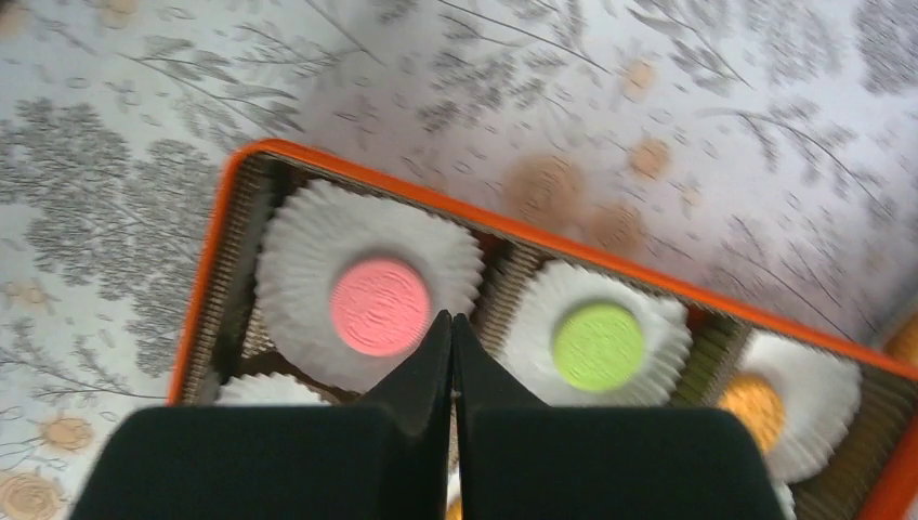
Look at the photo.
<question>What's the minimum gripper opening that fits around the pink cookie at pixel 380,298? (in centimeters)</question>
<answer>4.4 centimeters</answer>
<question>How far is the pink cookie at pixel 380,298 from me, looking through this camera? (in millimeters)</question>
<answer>207 millimeters</answer>
